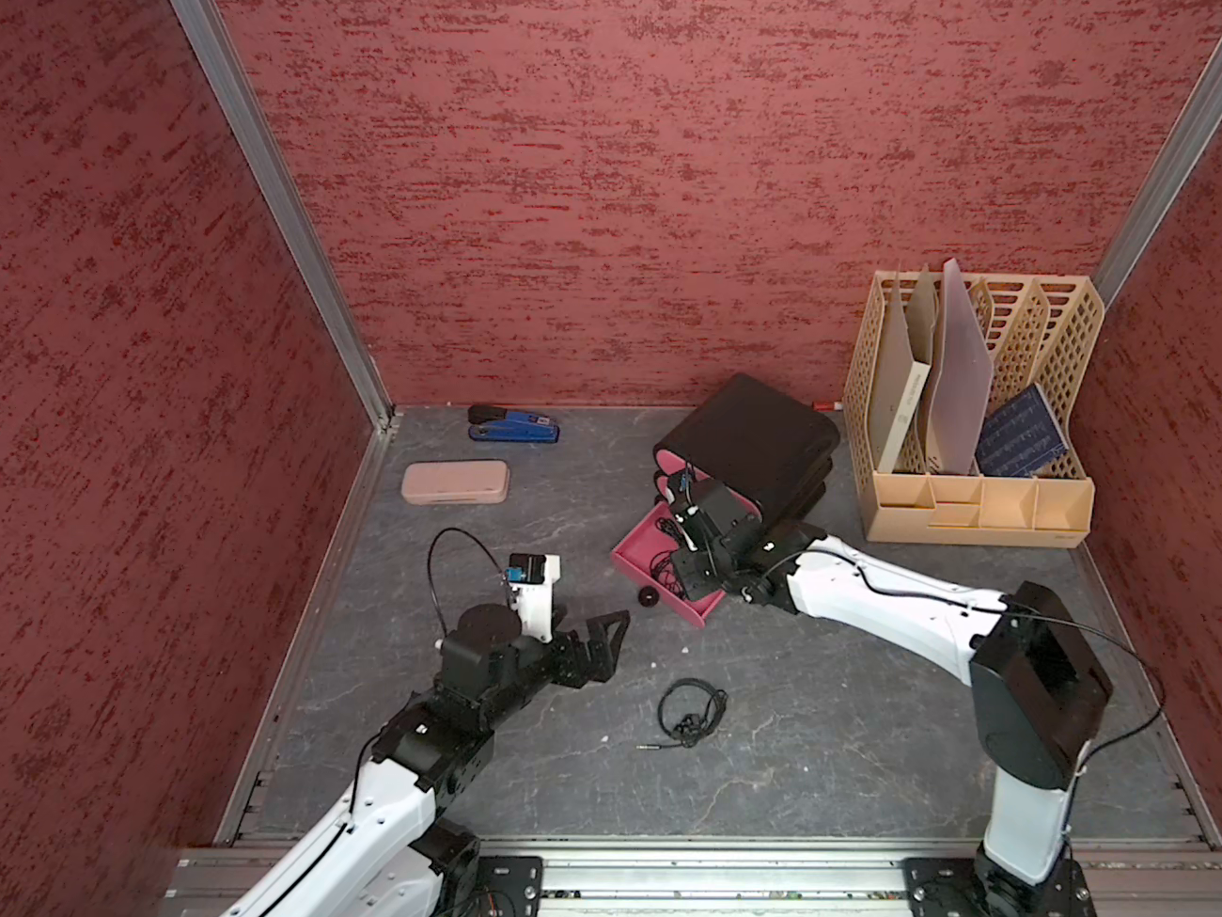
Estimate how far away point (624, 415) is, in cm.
123.4
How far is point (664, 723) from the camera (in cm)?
87.9
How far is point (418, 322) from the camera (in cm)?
112.4
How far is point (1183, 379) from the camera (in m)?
0.910
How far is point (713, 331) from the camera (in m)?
1.133
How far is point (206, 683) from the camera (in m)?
0.813
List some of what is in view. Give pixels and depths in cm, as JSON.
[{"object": "black earphones", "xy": [686, 733], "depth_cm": 86.6}, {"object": "aluminium mounting rail", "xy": [599, 897], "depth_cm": 76.9}, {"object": "beige cardboard folder", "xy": [902, 376], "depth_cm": 88.7}, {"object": "beige file organizer rack", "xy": [962, 397], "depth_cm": 103.3}, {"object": "translucent plastic folder", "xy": [962, 393], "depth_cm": 103.3}, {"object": "pink pencil case", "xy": [425, 482], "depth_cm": 110.8}]
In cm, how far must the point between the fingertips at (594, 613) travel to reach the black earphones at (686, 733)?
20.5
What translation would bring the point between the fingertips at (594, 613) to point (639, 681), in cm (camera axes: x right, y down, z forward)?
4.8, 11.2, 10.4
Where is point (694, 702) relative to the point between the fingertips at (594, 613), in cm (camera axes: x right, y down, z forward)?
12.1, 13.6, 9.1
